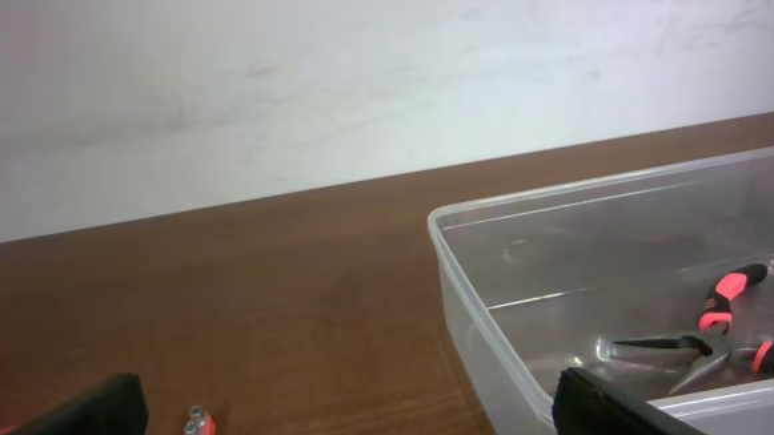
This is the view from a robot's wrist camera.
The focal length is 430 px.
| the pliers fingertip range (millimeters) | 298 |
